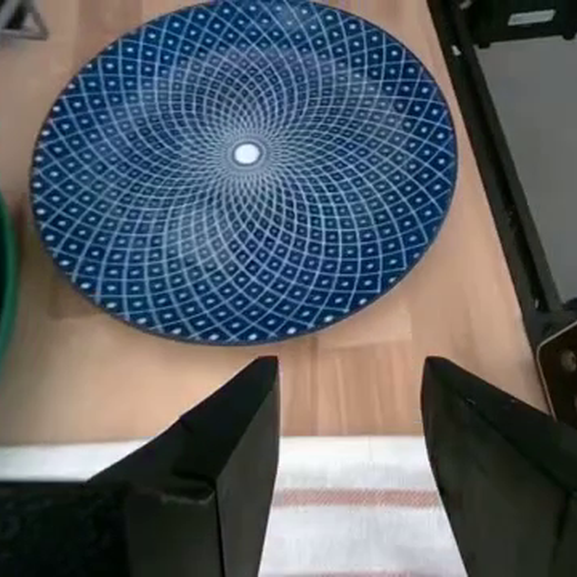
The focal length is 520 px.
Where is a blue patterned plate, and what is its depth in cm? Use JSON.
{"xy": [246, 161], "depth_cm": 27.2}
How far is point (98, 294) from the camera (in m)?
0.234
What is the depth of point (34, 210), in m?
0.252
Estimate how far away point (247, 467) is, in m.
0.073
